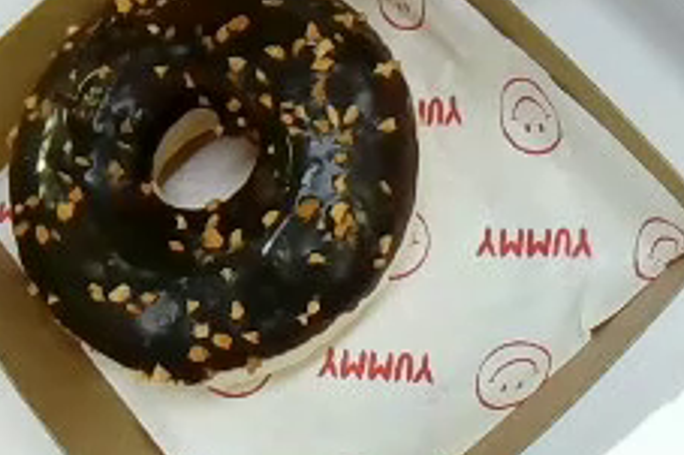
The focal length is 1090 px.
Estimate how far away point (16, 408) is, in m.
0.258
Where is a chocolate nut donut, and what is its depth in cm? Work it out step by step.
Location: (206, 290)
Endpoints: (14, 227), (410, 111)
Apparent size = sqrt((410 - 14)^2 + (227 - 111)^2) = 413 px
Actual size: about 8.9 cm
Distance = focal length * actual size / apparent size = 1090 * 8.9 / 413 = 23.5 cm
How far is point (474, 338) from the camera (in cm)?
23.8
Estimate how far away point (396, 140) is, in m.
0.216
